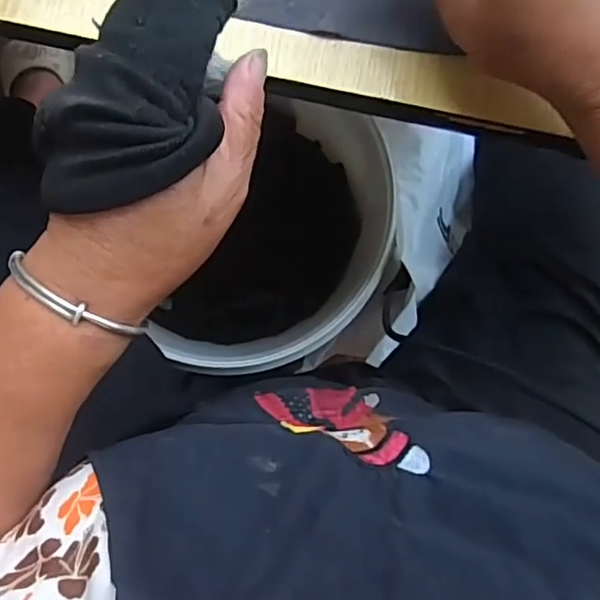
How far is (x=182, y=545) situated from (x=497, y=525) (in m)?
0.12

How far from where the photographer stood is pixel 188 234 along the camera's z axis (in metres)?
0.21

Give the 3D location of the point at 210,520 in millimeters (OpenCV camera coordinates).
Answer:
(-36, 79, 225)

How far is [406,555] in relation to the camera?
0.23m

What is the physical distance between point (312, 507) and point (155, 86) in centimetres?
16.7

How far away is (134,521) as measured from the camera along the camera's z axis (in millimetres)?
218

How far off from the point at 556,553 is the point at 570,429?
0.866ft

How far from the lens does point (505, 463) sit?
27.2 cm

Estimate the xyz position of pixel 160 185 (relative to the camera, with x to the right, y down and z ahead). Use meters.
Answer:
(-0.050, -0.040, 0.198)

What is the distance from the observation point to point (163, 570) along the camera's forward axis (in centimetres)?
19.9

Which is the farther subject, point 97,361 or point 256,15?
point 256,15

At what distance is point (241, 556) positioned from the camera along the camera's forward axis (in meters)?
0.21

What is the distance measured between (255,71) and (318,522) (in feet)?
0.56

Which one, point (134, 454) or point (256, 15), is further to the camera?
point (256, 15)

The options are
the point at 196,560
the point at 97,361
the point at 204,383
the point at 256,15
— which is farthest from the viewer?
the point at 204,383

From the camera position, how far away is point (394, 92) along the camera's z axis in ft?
0.99

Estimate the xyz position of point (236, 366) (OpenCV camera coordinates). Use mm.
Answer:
(-56, 50, 478)

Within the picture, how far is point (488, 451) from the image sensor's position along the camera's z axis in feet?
0.91

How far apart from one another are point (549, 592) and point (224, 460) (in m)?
0.12

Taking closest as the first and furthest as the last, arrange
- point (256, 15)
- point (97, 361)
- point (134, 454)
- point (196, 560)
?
point (196, 560)
point (97, 361)
point (134, 454)
point (256, 15)

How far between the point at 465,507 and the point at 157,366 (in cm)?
27.9

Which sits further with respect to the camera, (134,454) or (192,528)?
(134,454)

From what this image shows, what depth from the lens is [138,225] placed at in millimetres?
205
